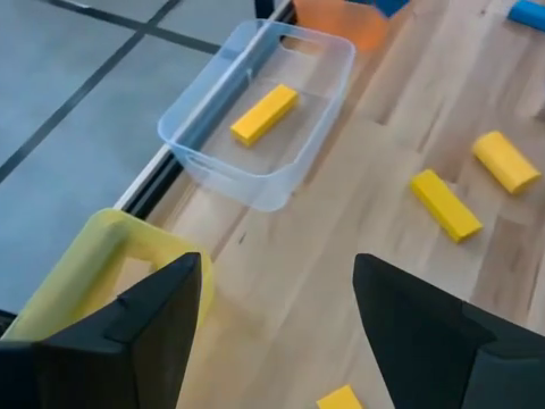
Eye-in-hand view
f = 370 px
Query: Which horizontal direction in the frame leads the blue block located at column 542, row 17 to the yellow bar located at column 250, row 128?
Result: left
Query: quick one: does the yellow block located at column 504, row 160 move right or left to get to the yellow bar?
Result: left
Query: vertically in the picture, does the blue block located at column 542, row 17 go down or up to reach the yellow block located at column 504, row 160?
Result: down
Query: In this photo, which way must the blue block located at column 542, row 17 travel vertically to reach the yellow bar: up or down?
Result: down
